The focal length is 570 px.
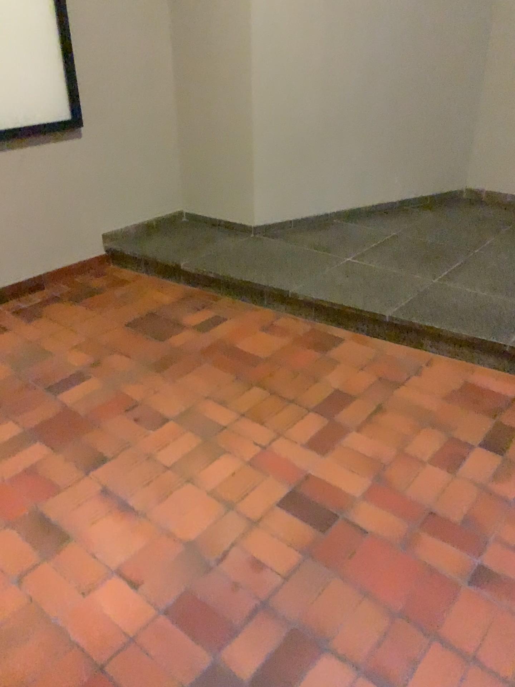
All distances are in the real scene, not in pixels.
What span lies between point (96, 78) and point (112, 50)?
190 millimetres

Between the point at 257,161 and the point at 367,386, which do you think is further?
the point at 257,161

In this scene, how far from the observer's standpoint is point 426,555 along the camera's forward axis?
171 cm

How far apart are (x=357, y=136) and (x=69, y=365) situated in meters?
2.49

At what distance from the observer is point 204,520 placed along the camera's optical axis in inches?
72.6

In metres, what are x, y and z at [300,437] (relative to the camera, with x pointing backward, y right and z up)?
(-2.22, 0.17, -0.40)

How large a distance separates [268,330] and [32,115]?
1.73 m

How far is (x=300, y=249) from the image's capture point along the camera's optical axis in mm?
3566

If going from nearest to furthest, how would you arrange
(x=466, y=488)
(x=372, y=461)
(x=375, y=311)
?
(x=466, y=488)
(x=372, y=461)
(x=375, y=311)

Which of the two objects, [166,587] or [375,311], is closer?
[166,587]

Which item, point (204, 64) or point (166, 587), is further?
point (204, 64)

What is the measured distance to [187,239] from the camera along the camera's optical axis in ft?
12.3

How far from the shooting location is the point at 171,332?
2.94m

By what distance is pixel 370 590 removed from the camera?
161cm

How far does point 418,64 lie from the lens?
3.88 metres

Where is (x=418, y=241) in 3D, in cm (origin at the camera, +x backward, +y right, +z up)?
(-365, 104, 61)

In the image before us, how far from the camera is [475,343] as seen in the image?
104 inches

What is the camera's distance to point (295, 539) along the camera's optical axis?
1.77 meters

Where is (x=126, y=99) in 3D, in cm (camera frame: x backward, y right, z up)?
(-351, -80, 146)

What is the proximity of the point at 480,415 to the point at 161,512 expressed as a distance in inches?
52.2

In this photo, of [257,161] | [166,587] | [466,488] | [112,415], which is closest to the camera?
[166,587]

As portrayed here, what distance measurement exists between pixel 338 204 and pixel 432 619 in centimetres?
306

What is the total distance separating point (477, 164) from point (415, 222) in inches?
35.4
